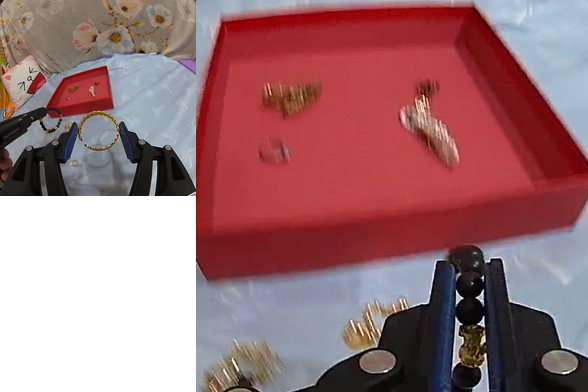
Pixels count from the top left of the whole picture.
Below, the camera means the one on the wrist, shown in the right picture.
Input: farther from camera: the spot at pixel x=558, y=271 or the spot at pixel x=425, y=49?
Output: spot at pixel x=425, y=49
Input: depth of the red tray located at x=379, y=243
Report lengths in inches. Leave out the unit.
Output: 10.1
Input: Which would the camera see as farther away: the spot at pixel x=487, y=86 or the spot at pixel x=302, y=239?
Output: spot at pixel x=487, y=86
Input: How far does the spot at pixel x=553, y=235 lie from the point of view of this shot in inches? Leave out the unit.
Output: 11.4
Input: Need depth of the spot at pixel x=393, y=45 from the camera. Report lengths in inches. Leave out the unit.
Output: 16.8
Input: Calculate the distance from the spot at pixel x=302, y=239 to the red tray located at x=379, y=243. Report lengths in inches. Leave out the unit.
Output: 1.7
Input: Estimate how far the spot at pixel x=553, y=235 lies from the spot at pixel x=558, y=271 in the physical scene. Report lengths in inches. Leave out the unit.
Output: 1.1
